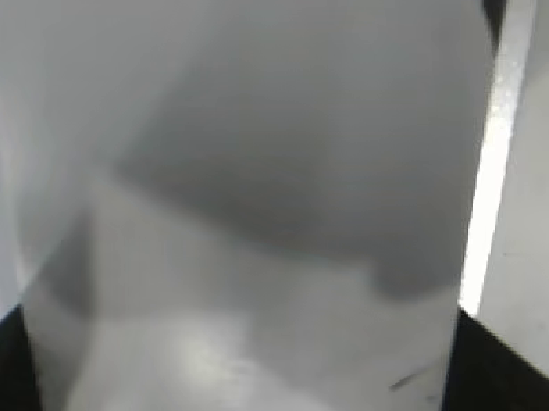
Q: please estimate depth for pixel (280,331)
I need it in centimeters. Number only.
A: 9.9
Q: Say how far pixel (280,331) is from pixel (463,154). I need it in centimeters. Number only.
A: 3.5
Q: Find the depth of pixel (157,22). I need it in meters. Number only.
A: 0.082
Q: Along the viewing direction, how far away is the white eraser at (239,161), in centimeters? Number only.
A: 8.9
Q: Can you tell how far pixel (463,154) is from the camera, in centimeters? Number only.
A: 8.9
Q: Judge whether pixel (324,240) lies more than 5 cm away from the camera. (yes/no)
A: yes
